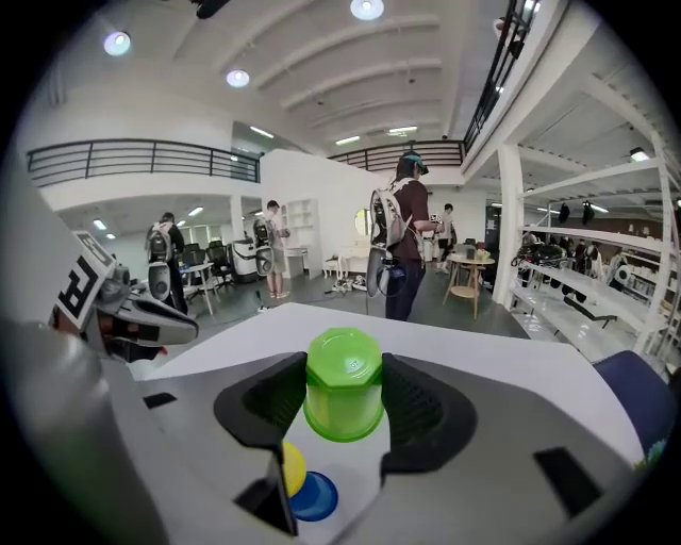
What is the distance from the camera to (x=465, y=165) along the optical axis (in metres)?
3.031

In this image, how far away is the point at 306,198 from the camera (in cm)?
375.0

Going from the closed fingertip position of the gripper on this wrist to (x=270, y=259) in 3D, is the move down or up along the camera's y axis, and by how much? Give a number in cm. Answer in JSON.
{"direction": "up", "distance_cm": 32.1}

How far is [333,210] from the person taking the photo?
145.14 inches

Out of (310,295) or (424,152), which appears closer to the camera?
(310,295)

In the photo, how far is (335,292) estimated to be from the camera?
115.65 inches

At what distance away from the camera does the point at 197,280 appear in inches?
95.49

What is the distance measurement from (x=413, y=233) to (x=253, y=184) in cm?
510.9

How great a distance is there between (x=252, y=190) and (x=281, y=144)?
392.4cm

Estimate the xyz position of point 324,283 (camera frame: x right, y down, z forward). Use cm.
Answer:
(-45.3, 20.6, 343.4)

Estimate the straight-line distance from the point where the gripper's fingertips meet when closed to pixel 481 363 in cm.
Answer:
43.7

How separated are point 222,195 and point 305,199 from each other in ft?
7.737

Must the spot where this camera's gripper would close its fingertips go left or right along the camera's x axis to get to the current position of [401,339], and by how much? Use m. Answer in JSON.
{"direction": "right", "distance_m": 0.175}

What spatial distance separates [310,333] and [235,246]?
13.204 ft

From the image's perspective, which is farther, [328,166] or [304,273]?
[304,273]

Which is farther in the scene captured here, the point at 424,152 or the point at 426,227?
the point at 424,152

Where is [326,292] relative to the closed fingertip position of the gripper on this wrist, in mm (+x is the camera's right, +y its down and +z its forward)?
(-344, 283, 2852)

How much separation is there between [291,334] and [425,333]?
42.7 cm

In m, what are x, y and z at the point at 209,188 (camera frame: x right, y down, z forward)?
(-3.462, -2.171, 3.097)

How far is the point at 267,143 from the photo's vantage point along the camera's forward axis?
574.9 centimetres

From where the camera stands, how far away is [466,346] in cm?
37.4

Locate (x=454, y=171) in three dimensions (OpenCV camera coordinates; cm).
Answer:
(309.9, -289.1, 358.6)

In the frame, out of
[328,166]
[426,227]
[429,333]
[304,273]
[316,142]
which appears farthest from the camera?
[316,142]

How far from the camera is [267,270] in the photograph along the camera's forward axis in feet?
9.085

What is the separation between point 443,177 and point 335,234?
351.0 centimetres

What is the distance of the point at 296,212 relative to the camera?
3897 millimetres

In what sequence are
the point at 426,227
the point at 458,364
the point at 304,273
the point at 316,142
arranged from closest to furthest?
1. the point at 458,364
2. the point at 426,227
3. the point at 304,273
4. the point at 316,142
